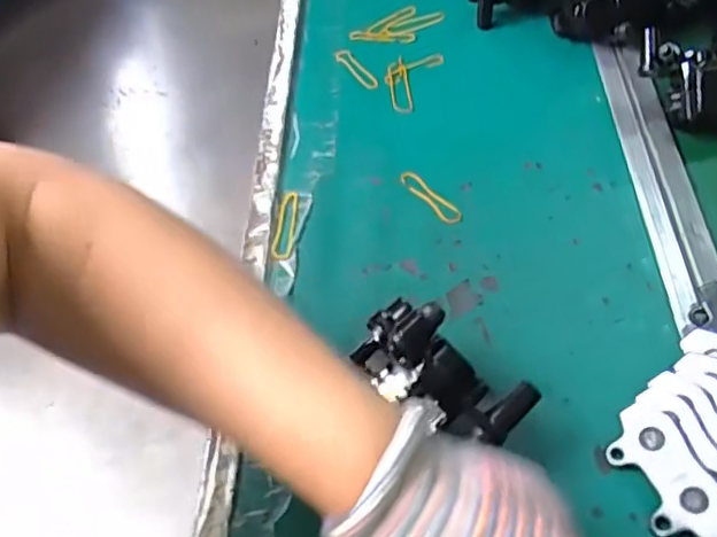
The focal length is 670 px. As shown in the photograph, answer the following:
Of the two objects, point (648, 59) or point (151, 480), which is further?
point (151, 480)

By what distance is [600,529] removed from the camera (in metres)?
0.345

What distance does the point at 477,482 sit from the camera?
254 mm

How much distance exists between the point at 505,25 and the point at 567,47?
65mm

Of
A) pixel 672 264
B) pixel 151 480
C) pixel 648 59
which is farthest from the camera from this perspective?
pixel 151 480

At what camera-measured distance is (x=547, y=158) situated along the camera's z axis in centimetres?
52.6

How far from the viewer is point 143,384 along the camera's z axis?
10.92 inches

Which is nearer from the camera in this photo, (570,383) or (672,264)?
(570,383)

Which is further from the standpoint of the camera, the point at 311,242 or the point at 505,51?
the point at 505,51

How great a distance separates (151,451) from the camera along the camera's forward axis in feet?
3.803

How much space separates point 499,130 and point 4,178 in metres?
0.389

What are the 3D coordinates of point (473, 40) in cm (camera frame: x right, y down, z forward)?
(10.9, -21.5, 63.1)

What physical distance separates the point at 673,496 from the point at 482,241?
198mm

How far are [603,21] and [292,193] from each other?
317 mm

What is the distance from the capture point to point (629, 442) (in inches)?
14.26

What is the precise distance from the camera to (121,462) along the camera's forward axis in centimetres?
116.3

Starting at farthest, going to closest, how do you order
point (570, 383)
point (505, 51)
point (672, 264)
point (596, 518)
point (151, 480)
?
point (151, 480) → point (505, 51) → point (672, 264) → point (570, 383) → point (596, 518)

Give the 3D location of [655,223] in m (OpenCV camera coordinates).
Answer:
(0.207, -0.032, 0.470)

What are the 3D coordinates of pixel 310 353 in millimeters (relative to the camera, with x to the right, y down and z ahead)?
(-19, 35, 272)

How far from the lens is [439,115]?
1.798ft

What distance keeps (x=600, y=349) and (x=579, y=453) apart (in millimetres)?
71

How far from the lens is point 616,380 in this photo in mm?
393

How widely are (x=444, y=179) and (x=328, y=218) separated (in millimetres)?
93
